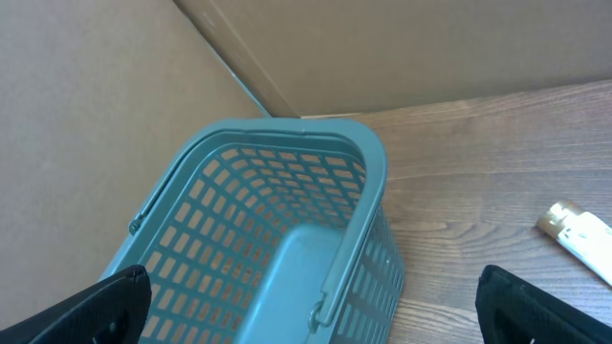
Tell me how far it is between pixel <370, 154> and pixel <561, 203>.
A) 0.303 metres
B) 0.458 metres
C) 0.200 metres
A

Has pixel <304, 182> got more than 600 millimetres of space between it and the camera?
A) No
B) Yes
A

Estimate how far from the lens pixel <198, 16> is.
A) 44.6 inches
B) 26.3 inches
B

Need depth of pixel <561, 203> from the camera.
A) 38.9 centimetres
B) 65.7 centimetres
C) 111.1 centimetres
A

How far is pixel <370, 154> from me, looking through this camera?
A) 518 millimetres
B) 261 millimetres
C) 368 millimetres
B

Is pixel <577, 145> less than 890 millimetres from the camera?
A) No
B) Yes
B

